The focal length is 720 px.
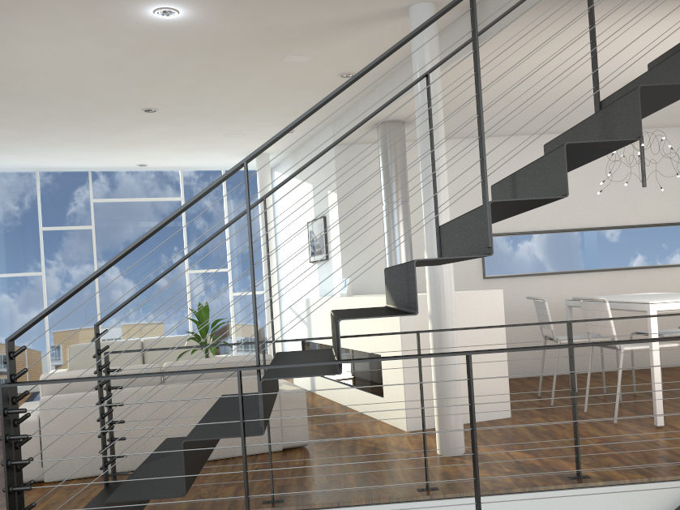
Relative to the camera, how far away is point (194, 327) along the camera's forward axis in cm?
844

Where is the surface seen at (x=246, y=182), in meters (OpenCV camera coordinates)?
(-0.28, -0.22, 2.19)

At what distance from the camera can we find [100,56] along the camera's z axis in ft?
14.4

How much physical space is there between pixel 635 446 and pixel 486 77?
239 centimetres

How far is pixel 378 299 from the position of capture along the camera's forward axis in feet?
15.7

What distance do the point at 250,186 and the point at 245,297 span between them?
1.36 meters

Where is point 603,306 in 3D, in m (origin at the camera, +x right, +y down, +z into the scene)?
(1.61, 0.32, 4.37)

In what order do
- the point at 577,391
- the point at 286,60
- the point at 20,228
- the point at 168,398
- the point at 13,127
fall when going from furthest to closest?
the point at 20,228
the point at 13,127
the point at 577,391
the point at 286,60
the point at 168,398

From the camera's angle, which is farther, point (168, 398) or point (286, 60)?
point (286, 60)

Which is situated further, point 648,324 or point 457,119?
point 457,119

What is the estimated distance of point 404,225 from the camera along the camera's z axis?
222 inches

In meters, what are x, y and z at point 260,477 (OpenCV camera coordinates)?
(-0.40, 1.11, 3.56)

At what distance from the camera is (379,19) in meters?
4.06

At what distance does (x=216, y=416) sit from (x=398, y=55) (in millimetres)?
2989

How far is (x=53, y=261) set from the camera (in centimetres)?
800

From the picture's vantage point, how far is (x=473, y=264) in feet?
21.3

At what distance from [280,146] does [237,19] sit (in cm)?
348

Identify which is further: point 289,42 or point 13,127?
point 13,127

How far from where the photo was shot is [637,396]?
16.9ft

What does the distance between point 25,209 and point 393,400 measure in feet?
17.2

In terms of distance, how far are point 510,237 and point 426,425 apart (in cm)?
267

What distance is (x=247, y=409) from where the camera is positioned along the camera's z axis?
2.64 metres

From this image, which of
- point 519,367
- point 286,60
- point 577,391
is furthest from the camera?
point 519,367
